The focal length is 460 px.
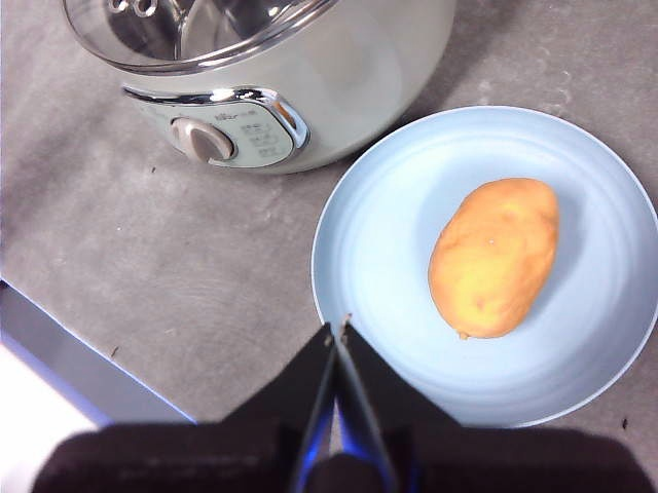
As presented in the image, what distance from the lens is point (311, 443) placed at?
0.086 m

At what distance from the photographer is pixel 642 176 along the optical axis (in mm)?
284

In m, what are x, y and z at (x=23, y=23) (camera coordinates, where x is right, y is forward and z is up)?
(-0.386, 0.567, 0.274)

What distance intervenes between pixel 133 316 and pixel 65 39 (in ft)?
1.172

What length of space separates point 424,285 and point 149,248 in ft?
0.761

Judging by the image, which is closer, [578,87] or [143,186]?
[578,87]

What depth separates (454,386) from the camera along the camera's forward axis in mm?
273

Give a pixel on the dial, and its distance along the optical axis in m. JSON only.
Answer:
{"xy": [202, 142], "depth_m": 0.286}

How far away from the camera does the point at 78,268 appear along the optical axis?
0.408m

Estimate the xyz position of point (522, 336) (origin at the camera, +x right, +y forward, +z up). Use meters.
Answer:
(0.108, 0.272, -0.054)

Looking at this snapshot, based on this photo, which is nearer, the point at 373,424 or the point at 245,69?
the point at 373,424

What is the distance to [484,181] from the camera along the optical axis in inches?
12.17

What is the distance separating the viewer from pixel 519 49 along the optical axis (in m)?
0.339

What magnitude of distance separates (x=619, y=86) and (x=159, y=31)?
32.8 centimetres

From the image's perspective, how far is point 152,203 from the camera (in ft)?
1.323

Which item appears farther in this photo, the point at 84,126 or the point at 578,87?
the point at 84,126

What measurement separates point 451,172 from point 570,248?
0.292ft

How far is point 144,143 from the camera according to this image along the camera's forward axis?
0.430 meters
